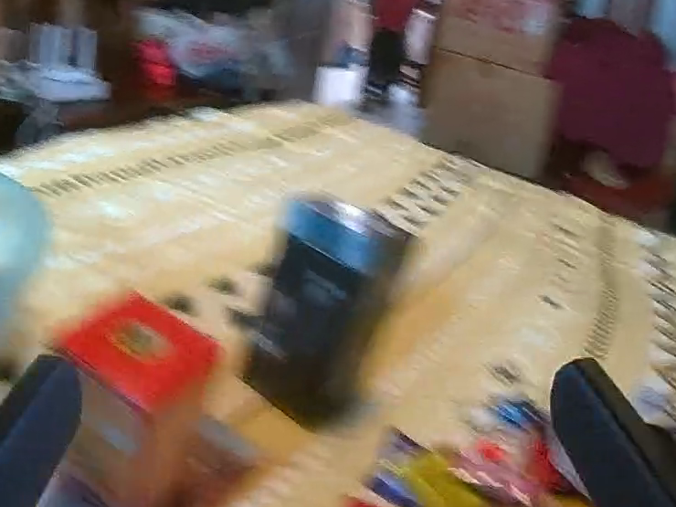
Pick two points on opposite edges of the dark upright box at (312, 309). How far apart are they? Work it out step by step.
True size ≈ 10.4 cm
Endpoints: (264, 292), (375, 332)
Size in the image = √((375 - 264)² + (332 - 292)²) = 118 px
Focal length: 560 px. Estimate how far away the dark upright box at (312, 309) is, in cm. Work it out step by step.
Distance from the camera = focal length × true size / size in the image = 560 × 10.4 / 118 = 49.4 cm
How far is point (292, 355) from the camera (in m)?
0.490
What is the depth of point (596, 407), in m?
0.090
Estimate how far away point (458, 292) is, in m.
0.767
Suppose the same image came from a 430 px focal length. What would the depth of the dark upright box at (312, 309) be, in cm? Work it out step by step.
Distance from the camera = focal length × true size / size in the image = 430 × 10.4 / 118 = 37.9 cm
